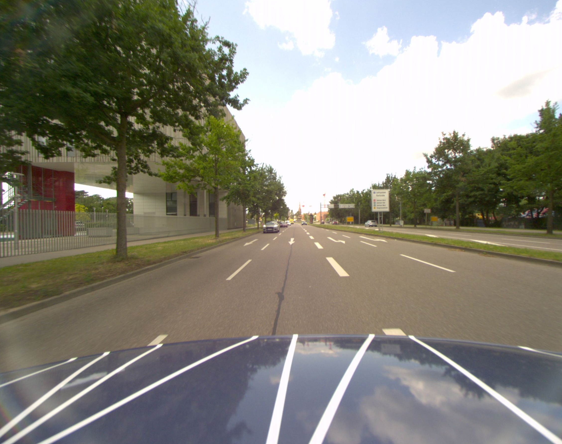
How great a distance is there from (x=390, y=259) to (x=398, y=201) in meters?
40.5

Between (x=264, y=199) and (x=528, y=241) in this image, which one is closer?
(x=528, y=241)

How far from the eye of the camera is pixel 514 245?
11745 millimetres

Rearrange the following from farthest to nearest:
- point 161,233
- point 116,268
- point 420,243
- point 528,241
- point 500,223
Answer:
point 500,223
point 161,233
point 528,241
point 420,243
point 116,268

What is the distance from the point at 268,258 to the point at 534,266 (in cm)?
898

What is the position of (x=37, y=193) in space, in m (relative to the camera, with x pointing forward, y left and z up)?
(25.79, 25.60, 3.02)

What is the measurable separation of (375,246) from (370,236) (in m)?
6.90

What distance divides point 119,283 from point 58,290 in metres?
1.14

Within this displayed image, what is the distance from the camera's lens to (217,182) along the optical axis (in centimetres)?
1785

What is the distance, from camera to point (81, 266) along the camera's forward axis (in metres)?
8.79

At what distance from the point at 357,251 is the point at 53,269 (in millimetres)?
12146

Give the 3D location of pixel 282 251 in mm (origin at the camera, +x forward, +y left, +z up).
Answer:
(12105, -136, -1557)

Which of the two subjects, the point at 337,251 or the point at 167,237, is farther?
the point at 167,237

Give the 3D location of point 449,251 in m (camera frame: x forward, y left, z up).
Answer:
(9.79, -7.74, -1.33)

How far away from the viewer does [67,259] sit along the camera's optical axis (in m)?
10.5

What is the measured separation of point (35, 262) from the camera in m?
10.4

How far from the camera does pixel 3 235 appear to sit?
35.9 feet

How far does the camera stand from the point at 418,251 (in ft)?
34.2

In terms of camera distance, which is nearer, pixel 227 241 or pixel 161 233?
pixel 227 241

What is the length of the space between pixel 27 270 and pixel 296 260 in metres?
9.54

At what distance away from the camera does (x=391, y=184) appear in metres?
44.6

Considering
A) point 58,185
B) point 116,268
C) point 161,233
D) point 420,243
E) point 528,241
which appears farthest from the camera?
point 58,185

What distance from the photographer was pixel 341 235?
21.3 m
